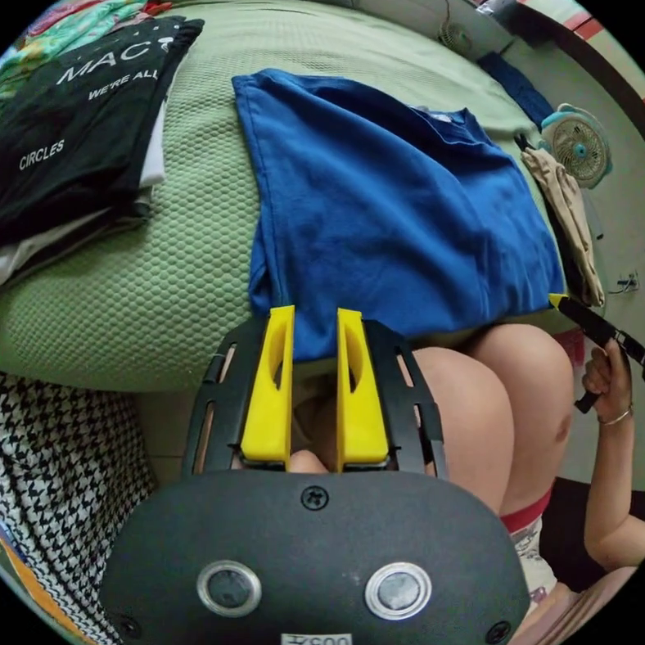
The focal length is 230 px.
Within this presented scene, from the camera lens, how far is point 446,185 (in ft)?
0.714

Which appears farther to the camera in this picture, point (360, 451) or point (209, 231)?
point (209, 231)

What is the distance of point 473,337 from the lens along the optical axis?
264mm

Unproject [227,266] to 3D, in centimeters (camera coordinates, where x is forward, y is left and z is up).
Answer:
(17.4, 7.6, 4.5)

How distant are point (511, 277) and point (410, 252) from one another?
17.4 centimetres

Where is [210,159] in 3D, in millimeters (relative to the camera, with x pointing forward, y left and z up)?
(167, 103, 152)

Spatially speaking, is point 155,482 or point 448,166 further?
point 155,482

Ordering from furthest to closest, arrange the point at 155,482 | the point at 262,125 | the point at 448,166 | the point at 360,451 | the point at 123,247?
the point at 155,482 > the point at 448,166 > the point at 262,125 > the point at 123,247 > the point at 360,451

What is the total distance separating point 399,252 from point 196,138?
0.756ft

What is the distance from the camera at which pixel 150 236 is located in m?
0.151

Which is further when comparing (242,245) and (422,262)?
(422,262)

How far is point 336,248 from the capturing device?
19.0 centimetres

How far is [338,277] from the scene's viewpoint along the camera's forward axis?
0.627ft

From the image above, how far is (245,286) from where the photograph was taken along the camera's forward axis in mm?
180

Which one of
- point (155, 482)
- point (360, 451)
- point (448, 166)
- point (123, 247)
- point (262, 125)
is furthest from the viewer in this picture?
point (155, 482)

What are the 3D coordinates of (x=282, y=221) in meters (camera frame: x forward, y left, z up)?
(0.177, 0.032, 0.083)

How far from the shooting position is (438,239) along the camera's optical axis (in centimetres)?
22.0

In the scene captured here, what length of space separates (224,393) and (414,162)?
27.1 centimetres

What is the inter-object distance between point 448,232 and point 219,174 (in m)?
0.239

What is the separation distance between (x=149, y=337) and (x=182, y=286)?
52mm

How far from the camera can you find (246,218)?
178 mm

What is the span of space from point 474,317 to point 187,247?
297 millimetres

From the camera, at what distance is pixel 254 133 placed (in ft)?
0.551
